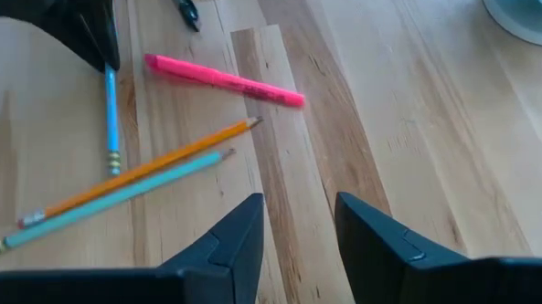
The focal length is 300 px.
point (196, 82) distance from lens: 250 mm
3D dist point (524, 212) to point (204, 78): 266 mm
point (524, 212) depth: 218 mm
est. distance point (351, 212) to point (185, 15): 253 mm
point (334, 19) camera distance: 272 mm
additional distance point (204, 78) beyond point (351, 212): 162 mm
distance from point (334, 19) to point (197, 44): 126 mm
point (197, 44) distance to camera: 262 mm
